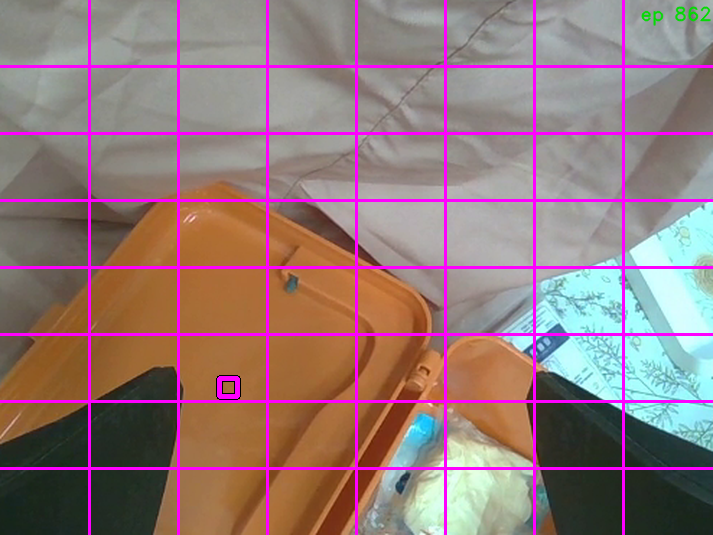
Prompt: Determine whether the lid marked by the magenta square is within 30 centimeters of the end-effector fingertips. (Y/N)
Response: Y.

